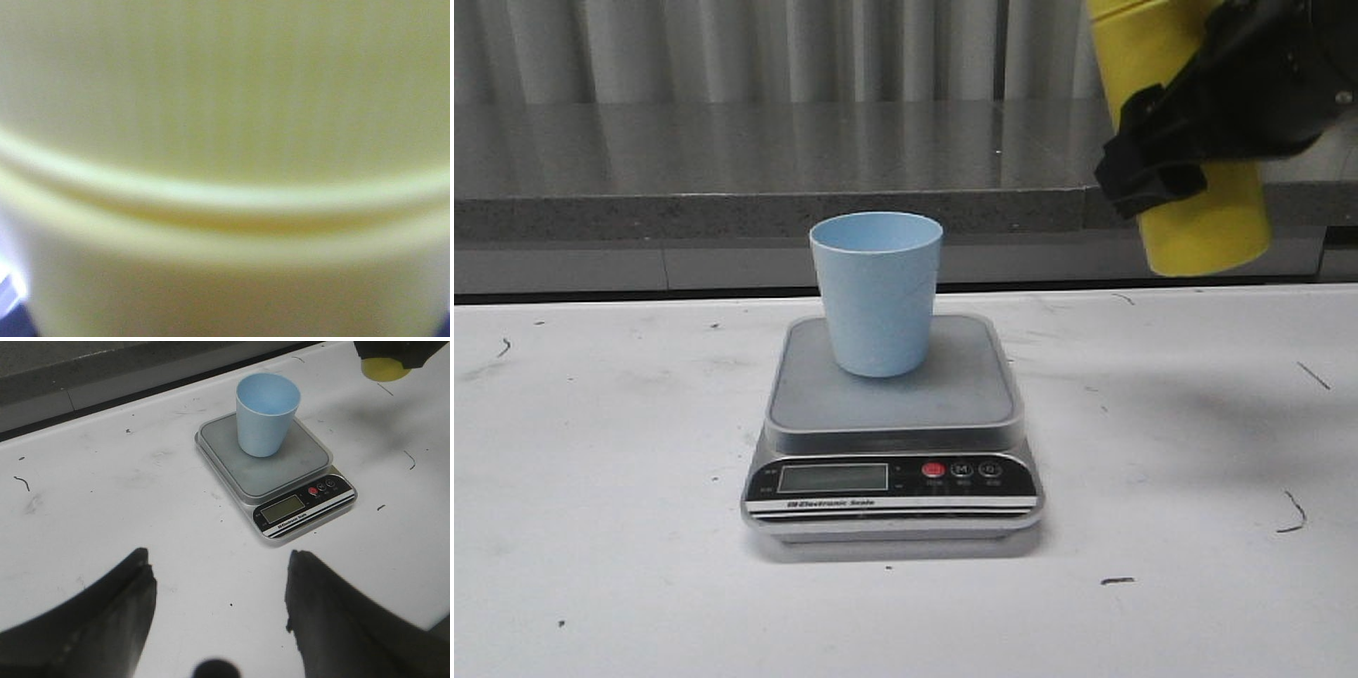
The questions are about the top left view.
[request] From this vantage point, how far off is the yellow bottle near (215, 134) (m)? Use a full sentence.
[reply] From where the picture was taken, the yellow bottle near (215, 134) is about 0.224m away.
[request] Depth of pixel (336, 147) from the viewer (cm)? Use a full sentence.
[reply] The camera sees pixel (336, 147) at a depth of 23.6cm.
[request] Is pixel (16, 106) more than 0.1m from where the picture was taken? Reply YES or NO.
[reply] YES
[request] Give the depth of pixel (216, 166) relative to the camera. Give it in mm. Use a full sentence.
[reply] The depth of pixel (216, 166) is 235mm.
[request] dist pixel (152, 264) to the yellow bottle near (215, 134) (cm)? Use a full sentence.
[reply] The 3D distance between pixel (152, 264) and the yellow bottle near (215, 134) comes to 13.2cm.
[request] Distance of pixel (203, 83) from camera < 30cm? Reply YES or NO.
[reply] YES
